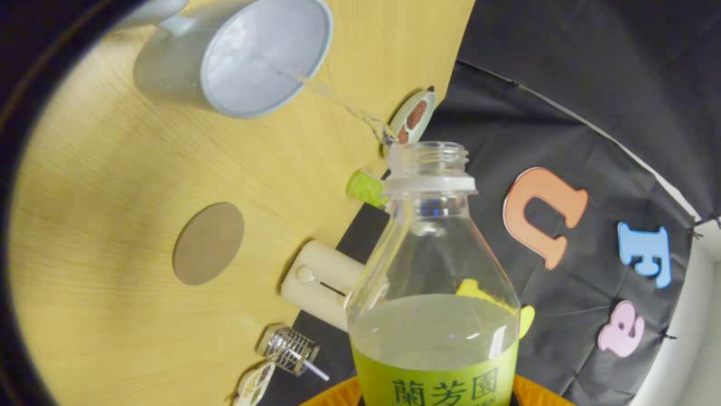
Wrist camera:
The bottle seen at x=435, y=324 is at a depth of 76 mm.
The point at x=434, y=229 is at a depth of 93 mm.
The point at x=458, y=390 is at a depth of 67 mm.
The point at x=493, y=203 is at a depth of 803 mm.
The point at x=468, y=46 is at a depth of 848 mm.
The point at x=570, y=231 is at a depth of 764 mm.
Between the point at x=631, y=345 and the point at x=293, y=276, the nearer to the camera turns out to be the point at x=293, y=276.
